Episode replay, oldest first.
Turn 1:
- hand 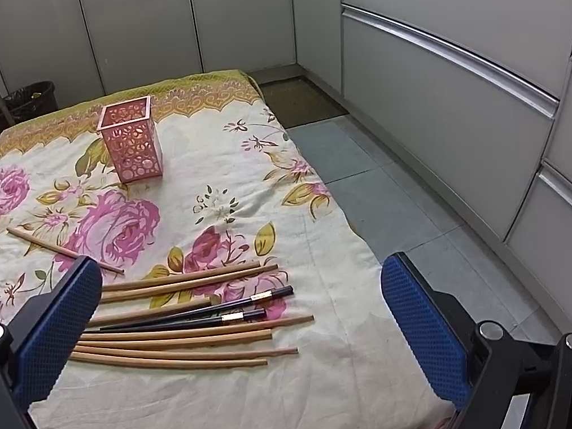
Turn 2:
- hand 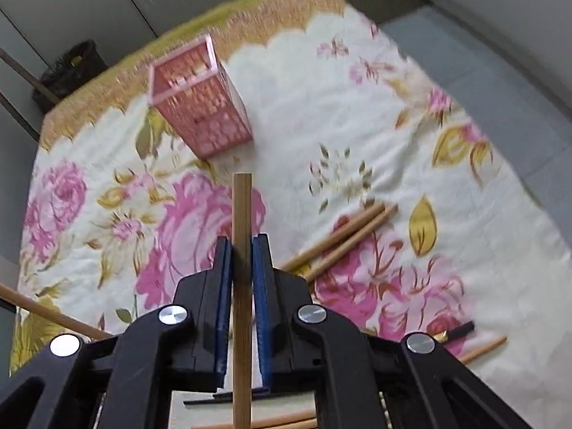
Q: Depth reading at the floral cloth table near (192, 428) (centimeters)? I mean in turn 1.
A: 21.9 cm
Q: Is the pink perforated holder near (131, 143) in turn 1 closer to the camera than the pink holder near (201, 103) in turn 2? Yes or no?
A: No
